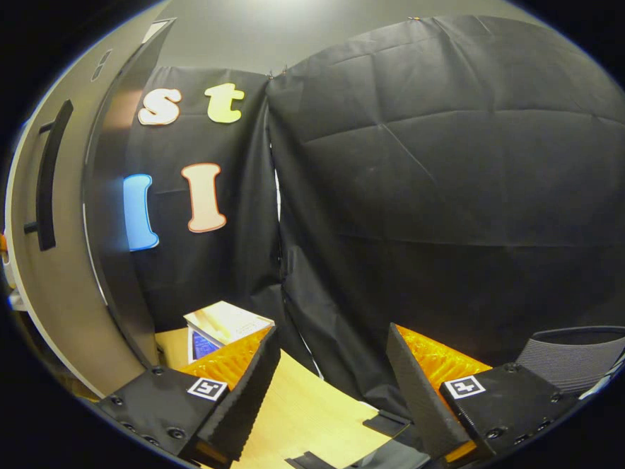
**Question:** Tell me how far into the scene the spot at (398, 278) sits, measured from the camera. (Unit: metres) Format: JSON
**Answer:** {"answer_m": 0.604}

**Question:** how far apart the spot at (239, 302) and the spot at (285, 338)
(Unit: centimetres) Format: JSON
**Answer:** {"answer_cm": 30.2}

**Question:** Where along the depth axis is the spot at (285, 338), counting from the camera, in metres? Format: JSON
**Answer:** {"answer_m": 0.990}

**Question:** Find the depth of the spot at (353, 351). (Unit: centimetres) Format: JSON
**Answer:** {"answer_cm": 82.2}

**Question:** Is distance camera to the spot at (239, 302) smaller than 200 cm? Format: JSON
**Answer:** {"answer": true}

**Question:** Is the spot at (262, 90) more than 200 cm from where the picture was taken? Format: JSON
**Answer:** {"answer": false}

